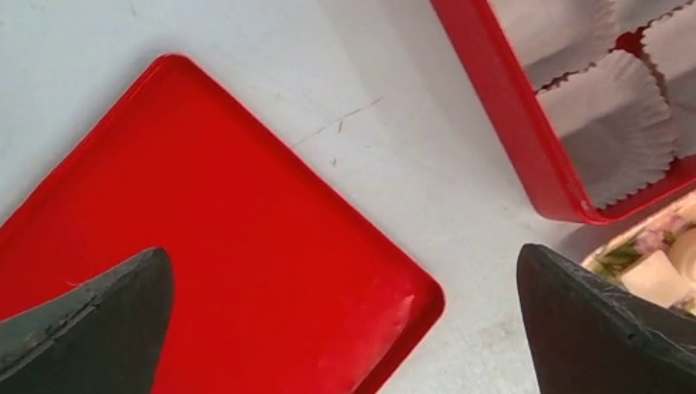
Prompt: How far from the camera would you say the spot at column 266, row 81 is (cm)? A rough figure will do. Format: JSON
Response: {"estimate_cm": 33}

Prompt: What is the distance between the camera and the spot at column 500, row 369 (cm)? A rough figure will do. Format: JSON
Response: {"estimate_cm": 33}

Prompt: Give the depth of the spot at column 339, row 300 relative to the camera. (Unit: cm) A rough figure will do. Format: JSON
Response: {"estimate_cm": 33}

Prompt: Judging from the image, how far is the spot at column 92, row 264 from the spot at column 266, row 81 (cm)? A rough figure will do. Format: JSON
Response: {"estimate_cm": 13}

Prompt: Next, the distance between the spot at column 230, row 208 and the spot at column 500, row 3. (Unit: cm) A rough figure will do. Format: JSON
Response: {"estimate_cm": 18}

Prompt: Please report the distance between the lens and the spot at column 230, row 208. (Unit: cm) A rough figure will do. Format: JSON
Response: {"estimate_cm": 32}

